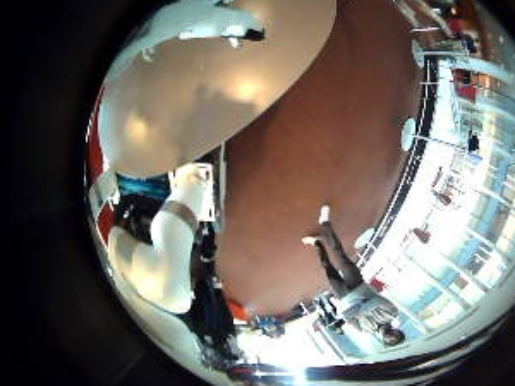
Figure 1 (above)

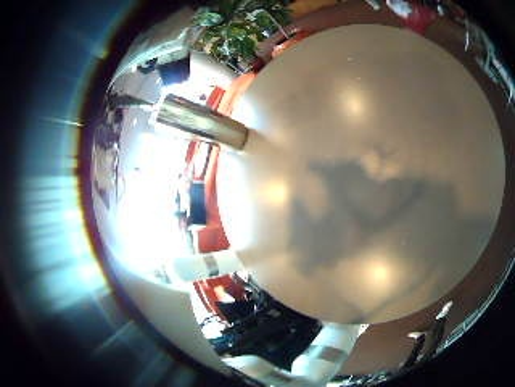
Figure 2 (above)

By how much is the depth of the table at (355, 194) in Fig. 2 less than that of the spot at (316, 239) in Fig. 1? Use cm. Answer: 138 cm
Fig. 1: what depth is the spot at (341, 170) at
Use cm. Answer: 119 cm
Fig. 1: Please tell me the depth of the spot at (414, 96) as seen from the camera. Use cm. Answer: 58 cm
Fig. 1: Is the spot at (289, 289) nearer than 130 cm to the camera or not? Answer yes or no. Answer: no
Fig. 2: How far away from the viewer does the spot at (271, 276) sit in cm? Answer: 22 cm
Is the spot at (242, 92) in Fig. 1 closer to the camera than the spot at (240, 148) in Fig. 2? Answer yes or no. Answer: yes
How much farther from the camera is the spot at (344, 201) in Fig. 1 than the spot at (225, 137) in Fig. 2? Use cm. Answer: 111 cm
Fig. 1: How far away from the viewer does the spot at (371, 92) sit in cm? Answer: 73 cm
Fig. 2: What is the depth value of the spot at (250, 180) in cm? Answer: 31 cm
